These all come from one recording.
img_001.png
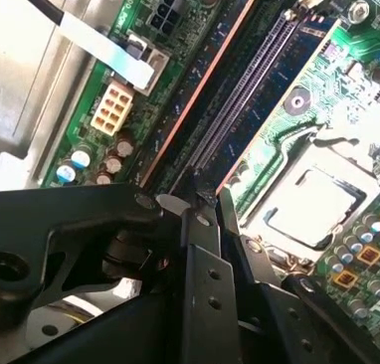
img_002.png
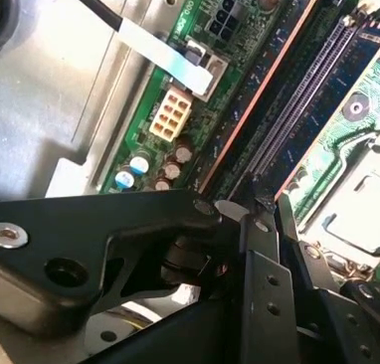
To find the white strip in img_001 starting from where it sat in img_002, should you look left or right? left
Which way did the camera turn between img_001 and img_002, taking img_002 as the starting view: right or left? right
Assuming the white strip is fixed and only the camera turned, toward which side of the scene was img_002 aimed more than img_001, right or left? left
